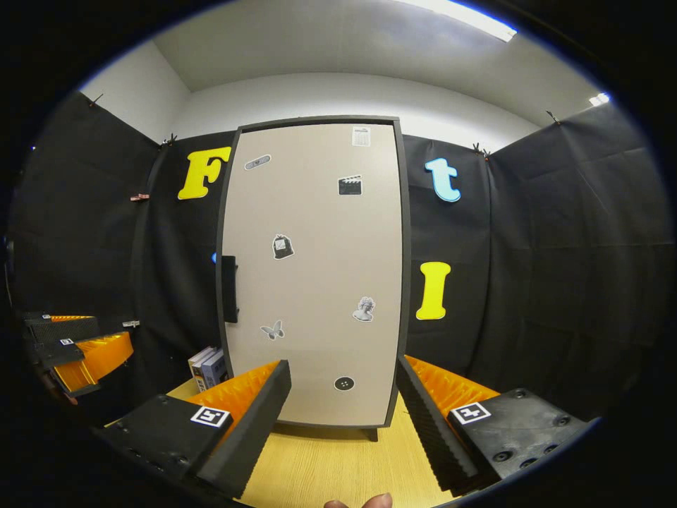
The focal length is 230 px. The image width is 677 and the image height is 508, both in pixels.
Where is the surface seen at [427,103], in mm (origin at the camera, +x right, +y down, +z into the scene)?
(555, -1072, 1042)

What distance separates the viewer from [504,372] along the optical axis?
0.689 metres

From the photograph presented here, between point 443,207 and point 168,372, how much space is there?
5.427 ft

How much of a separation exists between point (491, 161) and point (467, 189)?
0.859 ft

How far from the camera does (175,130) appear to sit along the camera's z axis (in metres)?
0.899

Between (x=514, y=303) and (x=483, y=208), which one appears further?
(x=483, y=208)

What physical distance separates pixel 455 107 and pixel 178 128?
1.731 meters

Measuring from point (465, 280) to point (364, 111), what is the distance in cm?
116.2

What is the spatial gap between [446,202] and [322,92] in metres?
1.080

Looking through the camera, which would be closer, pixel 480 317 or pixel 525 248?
pixel 525 248

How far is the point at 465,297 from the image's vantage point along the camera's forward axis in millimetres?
941

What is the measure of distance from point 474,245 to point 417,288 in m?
0.371

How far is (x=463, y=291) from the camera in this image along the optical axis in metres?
0.943

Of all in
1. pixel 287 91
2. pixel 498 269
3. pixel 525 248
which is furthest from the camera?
pixel 287 91

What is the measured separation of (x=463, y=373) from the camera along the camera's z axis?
93.5 centimetres

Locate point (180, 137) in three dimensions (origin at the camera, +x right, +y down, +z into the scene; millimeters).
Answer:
(-922, -779, 919)

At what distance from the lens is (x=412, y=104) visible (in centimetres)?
104.5

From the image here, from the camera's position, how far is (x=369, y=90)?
42.18 inches

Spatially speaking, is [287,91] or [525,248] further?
[287,91]

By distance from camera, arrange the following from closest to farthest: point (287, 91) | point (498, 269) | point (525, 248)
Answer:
point (525, 248)
point (498, 269)
point (287, 91)

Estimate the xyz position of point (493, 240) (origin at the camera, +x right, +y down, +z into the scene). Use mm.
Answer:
(750, -81, 916)

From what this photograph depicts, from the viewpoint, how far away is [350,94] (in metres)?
1.078

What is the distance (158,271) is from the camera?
0.821 meters
